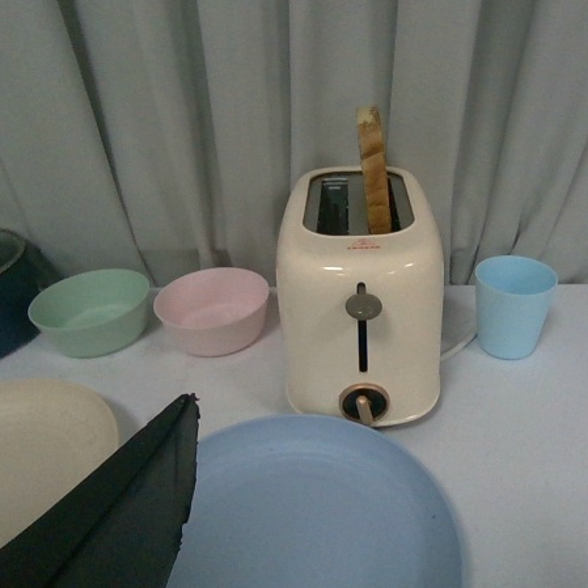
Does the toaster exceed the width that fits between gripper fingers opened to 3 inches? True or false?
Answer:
True
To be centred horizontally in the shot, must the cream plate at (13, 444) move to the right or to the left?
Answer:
right
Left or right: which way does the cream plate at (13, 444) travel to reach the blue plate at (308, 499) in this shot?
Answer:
right
